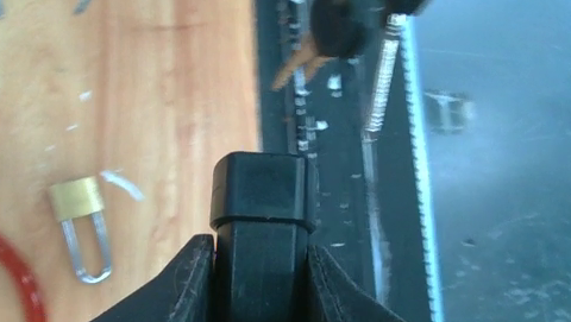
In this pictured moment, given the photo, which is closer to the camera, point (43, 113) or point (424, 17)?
point (43, 113)

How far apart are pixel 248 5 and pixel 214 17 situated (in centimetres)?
3.5

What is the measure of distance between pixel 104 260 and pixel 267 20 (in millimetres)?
248

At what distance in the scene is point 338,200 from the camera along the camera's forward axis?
446 mm

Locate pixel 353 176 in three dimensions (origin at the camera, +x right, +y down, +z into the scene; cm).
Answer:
(6.0, 1.4, 45.7)

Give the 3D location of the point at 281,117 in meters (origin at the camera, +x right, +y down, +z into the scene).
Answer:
(-0.004, -0.037, 0.447)

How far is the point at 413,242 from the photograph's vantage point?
46.5 centimetres

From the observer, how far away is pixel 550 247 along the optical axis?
533 mm

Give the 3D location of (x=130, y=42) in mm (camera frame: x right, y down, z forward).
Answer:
(-121, -93, 401)

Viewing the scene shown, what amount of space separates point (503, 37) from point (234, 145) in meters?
0.342

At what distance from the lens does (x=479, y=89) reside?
541 millimetres

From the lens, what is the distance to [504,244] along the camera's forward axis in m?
0.509

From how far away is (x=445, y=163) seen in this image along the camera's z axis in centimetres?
50.0

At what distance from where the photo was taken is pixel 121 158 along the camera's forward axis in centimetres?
37.8

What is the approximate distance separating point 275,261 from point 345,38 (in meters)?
0.084

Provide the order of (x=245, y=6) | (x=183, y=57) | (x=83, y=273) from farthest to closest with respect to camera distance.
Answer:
(x=245, y=6), (x=183, y=57), (x=83, y=273)

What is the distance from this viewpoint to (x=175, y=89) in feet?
1.337

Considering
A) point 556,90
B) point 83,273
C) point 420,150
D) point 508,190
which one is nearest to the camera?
point 83,273

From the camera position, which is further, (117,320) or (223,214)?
(223,214)

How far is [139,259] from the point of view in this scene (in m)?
0.366

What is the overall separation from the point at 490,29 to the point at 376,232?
27.4cm

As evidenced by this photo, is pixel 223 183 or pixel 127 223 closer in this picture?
pixel 223 183
